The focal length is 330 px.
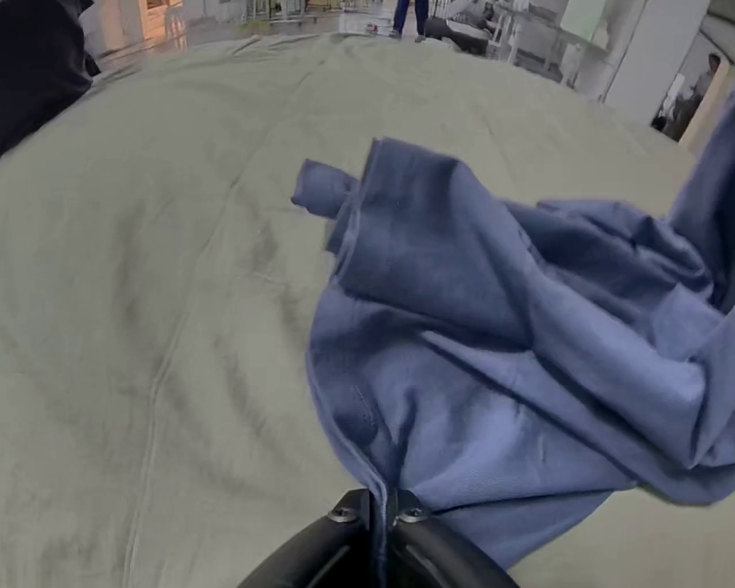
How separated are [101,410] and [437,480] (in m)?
0.152

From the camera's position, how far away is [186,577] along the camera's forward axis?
0.079 metres

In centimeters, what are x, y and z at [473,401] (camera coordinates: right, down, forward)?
(4.7, 4.7, 13.4)

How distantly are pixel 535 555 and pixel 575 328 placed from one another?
0.353 feet

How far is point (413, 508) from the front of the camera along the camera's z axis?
81mm

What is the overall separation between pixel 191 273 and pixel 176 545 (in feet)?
0.434

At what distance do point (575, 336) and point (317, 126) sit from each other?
26.9 cm

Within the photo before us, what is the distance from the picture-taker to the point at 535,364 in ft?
0.476

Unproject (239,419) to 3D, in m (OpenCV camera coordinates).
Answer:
(-0.053, 0.050, 0.121)

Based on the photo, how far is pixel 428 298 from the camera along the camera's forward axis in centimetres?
15.4

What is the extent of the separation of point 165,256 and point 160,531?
0.470 ft

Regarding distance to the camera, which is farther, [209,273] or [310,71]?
[310,71]

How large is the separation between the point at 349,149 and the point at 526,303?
188 millimetres

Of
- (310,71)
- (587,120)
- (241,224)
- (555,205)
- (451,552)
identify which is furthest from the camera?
(587,120)

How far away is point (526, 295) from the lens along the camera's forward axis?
149mm

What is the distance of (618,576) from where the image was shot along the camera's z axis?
88 mm

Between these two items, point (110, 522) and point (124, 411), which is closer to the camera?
point (110, 522)

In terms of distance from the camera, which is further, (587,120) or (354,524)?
(587,120)

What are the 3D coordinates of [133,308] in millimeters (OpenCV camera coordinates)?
(-123, 3, 145)

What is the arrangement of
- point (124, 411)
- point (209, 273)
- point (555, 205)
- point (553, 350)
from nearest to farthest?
point (124, 411)
point (553, 350)
point (209, 273)
point (555, 205)

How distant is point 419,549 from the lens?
6.3 cm

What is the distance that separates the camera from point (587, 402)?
133 millimetres

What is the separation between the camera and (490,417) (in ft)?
0.425
